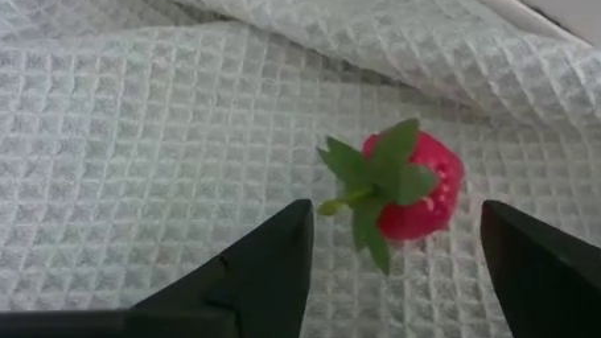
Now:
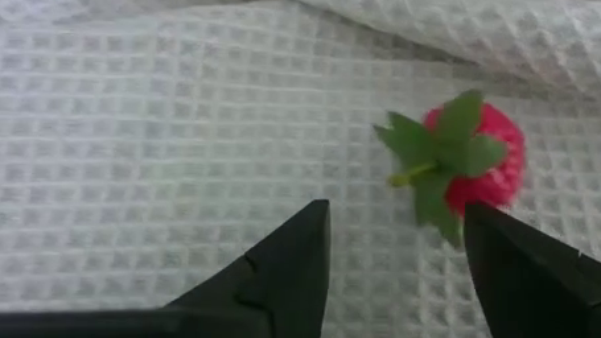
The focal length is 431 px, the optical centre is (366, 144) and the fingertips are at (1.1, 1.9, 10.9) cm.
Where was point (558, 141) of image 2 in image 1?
[497, 166]
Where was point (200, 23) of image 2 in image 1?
[148, 43]
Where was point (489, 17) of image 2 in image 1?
[427, 46]
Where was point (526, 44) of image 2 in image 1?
[461, 72]
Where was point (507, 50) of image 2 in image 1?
[445, 78]
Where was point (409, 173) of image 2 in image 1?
[350, 196]
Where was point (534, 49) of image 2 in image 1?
[468, 77]
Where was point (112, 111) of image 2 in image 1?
[52, 130]
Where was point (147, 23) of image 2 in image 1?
[94, 42]
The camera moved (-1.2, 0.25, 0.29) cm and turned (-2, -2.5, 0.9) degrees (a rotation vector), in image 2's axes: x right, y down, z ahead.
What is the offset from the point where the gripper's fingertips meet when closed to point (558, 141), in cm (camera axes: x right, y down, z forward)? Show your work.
In image 1: (497, 166)
Lens distortion: small
Corrected for the turn = (497, 166) rotated by (2, 2.5, -0.9) degrees = (518, 149)
Shift in x = 518 - 558 = -40 px
Pixels from centre = 518 - 366 = 152 px
Depth = (focal length * move right - pixels from centre * move ahead) / shift = (431 * (-1.2) - 152 * 0.29) / (-40) = (-517.2 - 44.08) / (-40) = -561.28 / (-40) = 14.0 cm
Right of the camera = (x - centre x) * depth / focal length = (558 - 366) * 14.0 / 431 = 6.2 cm
Down from the camera = (y - centre y) * depth / focal length = (141 - 144) * 14.0 / 431 = -0.1 cm
Offset = (right, down, depth) - fingertips = (6.2, -0.1, 14.0) - (1.1, 1.9, 10.9) = (5.1, -2.0, 3.1) cm
Between the fingers? no
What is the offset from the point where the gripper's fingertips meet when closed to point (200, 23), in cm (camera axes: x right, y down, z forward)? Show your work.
In image 1: (148, 43)
Lens distortion: small
Corrected for the turn = (148, 43) rotated by (2, 2.5, -0.9) degrees = (168, 33)
Shift in x = 168 - 200 = -32 px
Pixels from centre = 168 - 366 = -198 px
Depth = (focal length * move right - pixels from centre * move ahead) / shift = (431 * (-1.2) - (-198) * 0.29) / (-32) = (-517.2 - (-57.42)) / (-32) = -459.78 / (-32) = 14.4 cm
Right of the camera = (x - centre x) * depth / focal length = (200 - 366) * 14.4 / 431 = -5.5 cm
Down from the camera = (y - centre y) * depth / focal length = (23 - 144) * 14.4 / 431 = -4.0 cm
Offset = (right, down, depth) - fingertips = (-5.5, -4.0, 14.4) - (1.1, 1.9, 10.9) = (-6.6, -5.9, 3.5) cm
Between the fingers? no
